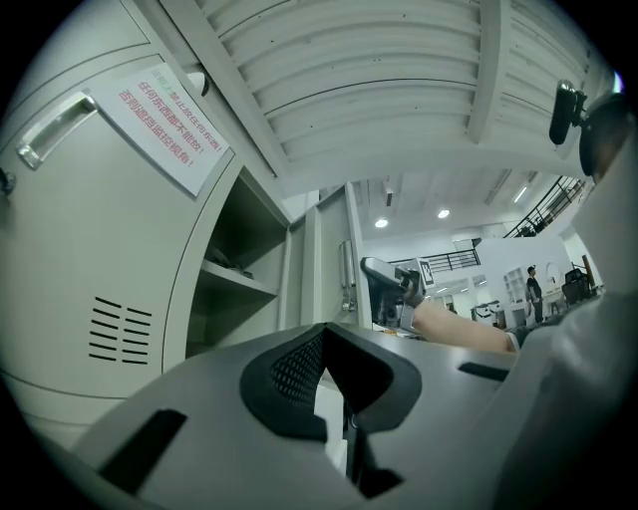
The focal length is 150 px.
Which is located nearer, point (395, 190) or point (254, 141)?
point (254, 141)

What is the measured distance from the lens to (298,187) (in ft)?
4.450

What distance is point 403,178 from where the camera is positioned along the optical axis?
13.608 ft

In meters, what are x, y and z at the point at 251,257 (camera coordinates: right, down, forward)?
(-0.268, 0.014, 0.567)

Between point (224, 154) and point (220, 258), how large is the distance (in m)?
0.238

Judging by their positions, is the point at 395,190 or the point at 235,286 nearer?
the point at 235,286

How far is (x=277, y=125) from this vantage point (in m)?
1.029

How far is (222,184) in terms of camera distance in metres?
0.237

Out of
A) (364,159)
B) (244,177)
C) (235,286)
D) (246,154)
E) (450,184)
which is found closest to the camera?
(244,177)

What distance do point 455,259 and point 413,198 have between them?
3144 mm

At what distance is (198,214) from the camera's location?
191 mm

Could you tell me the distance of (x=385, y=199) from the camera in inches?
182.23

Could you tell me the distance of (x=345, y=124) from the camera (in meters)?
1.024

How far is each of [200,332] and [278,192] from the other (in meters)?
1.280

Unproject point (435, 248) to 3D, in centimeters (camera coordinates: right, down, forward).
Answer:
(487.4, -23.0, 549.6)

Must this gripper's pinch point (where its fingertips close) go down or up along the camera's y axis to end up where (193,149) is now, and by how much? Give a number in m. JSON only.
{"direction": "up", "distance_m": 0.222}

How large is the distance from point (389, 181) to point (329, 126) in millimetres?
4096

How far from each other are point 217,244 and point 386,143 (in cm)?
142.5

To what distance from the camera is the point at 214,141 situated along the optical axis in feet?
0.691

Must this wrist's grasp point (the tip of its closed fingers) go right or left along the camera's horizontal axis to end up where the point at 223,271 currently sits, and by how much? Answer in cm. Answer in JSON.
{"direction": "left", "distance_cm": 21.1}

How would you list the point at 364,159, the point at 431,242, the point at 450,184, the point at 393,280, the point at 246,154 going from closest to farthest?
the point at 393,280 < the point at 246,154 < the point at 364,159 < the point at 450,184 < the point at 431,242

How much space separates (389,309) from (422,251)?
6.864m

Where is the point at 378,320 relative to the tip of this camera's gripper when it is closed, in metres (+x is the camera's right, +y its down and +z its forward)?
(0.107, 0.078, 0.163)

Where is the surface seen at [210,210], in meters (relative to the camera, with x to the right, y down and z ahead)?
(-0.179, -0.071, 0.213)

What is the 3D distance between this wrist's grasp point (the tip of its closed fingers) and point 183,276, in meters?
0.196

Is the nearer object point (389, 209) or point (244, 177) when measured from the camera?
point (244, 177)

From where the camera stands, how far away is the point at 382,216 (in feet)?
18.527
